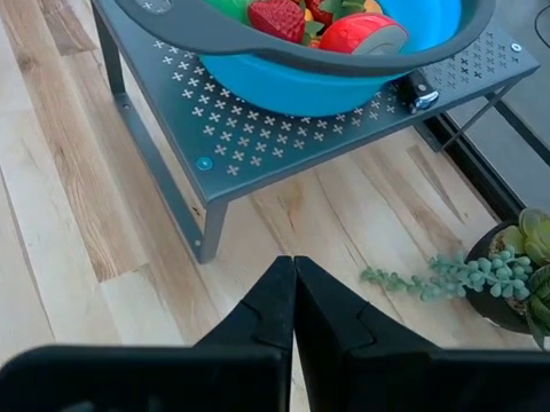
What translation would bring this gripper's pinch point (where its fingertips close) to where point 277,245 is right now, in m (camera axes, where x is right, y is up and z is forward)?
(-0.003, -0.019, 0.248)

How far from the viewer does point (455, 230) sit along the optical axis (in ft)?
1.331

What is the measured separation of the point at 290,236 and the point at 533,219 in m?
0.217

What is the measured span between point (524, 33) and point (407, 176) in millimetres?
2415

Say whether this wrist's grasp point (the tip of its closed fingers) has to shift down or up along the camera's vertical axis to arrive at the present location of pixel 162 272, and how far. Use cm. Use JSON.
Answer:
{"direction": "down", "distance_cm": 4.0}

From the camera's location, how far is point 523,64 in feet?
1.082

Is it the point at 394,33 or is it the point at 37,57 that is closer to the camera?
the point at 394,33

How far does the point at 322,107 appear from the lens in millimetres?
227

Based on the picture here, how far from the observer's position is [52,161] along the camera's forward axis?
347 millimetres

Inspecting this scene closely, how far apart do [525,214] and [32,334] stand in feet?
1.405

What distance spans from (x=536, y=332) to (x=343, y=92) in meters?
0.242

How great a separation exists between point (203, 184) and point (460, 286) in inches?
9.84

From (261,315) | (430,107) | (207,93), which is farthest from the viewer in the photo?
(430,107)

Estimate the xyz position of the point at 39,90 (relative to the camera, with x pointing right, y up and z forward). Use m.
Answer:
(-0.247, 0.121, 0.378)

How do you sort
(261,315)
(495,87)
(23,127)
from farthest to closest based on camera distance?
(23,127) → (495,87) → (261,315)

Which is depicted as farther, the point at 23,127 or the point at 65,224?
the point at 23,127

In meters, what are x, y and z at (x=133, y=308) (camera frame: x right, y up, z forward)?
(-0.118, -0.086, 0.305)

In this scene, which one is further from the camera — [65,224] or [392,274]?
[392,274]

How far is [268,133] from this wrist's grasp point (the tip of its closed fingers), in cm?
14.7

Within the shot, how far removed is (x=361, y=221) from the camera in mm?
388

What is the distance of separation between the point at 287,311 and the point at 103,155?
0.344 meters

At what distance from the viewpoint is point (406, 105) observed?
0.900 ft

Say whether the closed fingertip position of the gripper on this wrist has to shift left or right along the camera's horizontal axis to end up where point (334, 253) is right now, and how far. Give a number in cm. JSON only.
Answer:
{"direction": "right", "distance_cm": 5.1}

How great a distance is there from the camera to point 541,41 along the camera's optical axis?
220.5 centimetres

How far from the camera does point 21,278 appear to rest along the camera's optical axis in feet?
0.970

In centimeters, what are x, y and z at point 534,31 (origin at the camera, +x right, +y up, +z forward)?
(152.5, 102.8, 224.3)

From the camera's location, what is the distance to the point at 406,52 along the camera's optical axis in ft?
0.782
